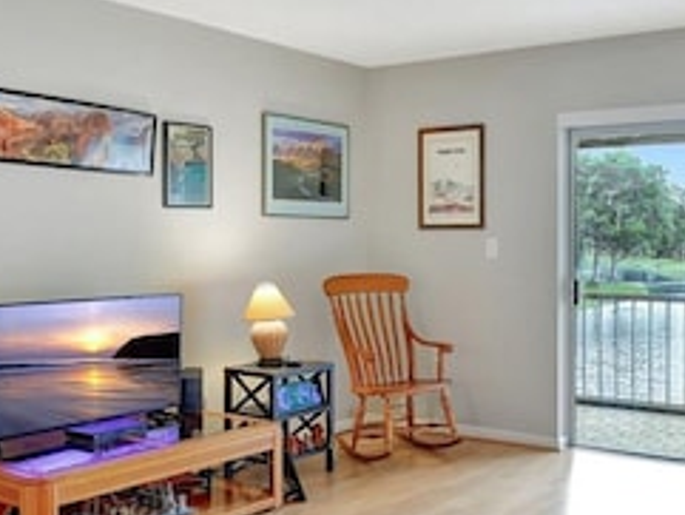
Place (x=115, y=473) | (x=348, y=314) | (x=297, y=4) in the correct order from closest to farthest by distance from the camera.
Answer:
1. (x=115, y=473)
2. (x=297, y=4)
3. (x=348, y=314)

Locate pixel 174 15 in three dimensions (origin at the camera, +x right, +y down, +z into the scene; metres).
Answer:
(-0.83, -1.27, 4.90)

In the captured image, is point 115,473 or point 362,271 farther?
point 362,271

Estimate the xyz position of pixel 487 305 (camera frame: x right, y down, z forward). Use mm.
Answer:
(957, 314, 5509)

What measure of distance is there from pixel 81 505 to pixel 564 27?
3419 mm

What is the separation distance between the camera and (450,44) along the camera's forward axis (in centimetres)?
527

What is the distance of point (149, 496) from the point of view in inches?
161

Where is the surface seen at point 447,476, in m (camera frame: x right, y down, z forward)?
(0.59, 1.19, 4.64)

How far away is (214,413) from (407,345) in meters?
1.46

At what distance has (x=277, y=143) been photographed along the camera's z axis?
216 inches

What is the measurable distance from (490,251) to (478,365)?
751 millimetres

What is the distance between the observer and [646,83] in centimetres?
474

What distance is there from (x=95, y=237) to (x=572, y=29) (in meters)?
2.76

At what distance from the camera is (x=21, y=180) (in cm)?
437

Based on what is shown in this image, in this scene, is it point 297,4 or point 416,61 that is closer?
point 297,4

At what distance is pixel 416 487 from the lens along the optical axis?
4.46 meters

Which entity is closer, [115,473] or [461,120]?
[115,473]

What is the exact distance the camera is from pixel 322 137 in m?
5.77

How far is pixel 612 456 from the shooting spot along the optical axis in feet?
16.0

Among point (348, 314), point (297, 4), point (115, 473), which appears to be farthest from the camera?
point (348, 314)

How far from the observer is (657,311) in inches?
190

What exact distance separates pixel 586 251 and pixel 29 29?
3.13m

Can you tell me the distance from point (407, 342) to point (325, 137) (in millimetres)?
1440
